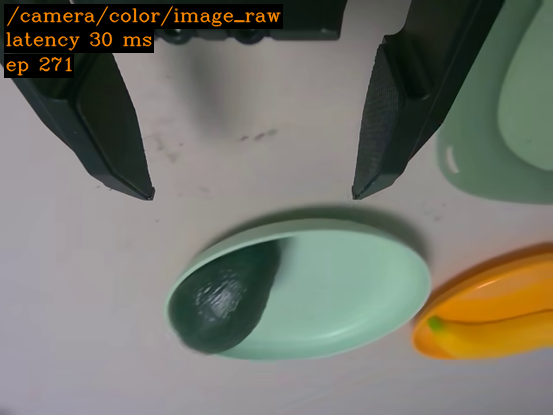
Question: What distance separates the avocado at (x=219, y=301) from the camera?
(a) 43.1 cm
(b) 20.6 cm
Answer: b

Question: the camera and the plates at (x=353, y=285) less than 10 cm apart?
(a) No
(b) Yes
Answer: a

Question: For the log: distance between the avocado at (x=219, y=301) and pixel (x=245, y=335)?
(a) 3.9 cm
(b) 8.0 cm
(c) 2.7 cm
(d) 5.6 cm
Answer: a

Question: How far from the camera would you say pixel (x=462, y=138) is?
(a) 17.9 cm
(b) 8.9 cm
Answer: a

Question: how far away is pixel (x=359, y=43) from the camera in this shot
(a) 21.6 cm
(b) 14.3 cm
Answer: b

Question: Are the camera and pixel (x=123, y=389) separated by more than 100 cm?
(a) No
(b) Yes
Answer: a

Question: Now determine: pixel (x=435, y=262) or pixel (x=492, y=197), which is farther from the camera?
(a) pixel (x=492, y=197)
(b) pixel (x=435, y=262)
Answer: b

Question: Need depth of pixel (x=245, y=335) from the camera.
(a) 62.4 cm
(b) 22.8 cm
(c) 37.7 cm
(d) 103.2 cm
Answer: b

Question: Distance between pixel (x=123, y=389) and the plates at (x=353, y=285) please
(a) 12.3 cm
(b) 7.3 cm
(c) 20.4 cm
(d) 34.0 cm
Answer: d

